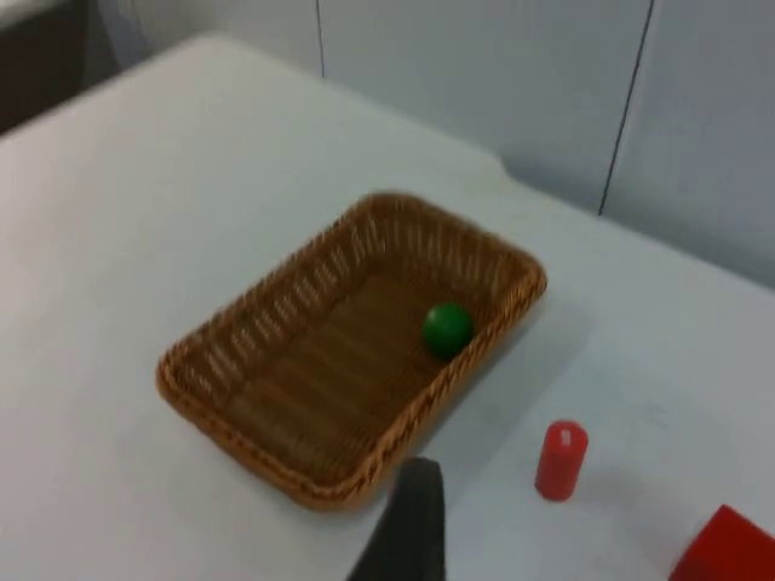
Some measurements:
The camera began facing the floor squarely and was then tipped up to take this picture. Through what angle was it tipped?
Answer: 46°
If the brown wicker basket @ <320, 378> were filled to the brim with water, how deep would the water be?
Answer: 2 in
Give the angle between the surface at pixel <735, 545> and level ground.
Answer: 1°
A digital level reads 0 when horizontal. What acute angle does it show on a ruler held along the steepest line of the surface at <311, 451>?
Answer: 0°
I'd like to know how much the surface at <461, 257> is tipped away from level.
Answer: 75°
